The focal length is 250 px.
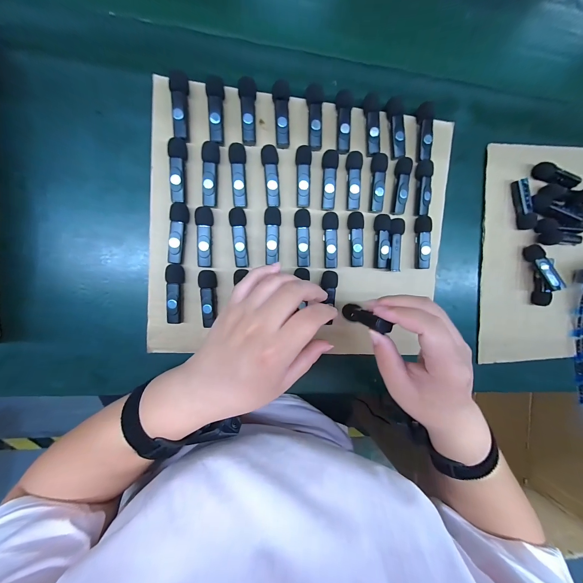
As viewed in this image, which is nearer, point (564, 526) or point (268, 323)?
point (268, 323)

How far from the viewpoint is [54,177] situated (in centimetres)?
26.1

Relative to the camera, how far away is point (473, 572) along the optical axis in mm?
187

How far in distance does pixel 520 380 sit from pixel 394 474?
26.0 centimetres

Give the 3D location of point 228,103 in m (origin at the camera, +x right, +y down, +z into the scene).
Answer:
(-0.068, -0.205, 0.269)

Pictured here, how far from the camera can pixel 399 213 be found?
0.304 metres

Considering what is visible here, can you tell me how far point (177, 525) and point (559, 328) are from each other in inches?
20.25

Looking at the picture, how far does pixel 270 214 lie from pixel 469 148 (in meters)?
0.271

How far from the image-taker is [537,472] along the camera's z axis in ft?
2.005

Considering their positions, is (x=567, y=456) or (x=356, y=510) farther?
(x=567, y=456)

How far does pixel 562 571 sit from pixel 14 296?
1.975 feet

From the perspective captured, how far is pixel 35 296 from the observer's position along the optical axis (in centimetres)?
26.7

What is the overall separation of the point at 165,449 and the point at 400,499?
206 mm

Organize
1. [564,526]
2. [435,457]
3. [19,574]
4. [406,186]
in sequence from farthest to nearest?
[564,526], [406,186], [435,457], [19,574]

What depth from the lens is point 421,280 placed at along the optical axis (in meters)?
0.324

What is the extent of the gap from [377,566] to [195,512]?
0.137 metres

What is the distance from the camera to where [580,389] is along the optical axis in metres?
0.377

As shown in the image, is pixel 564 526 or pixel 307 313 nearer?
pixel 307 313

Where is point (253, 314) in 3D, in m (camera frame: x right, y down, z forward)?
(-0.029, 0.018, 0.193)

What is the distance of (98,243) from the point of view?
0.273 meters

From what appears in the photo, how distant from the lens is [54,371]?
0.278 metres

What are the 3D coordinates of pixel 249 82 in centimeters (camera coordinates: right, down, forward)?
(-4.4, -22.1, 26.1)

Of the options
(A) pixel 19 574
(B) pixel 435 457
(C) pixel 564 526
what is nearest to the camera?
(A) pixel 19 574
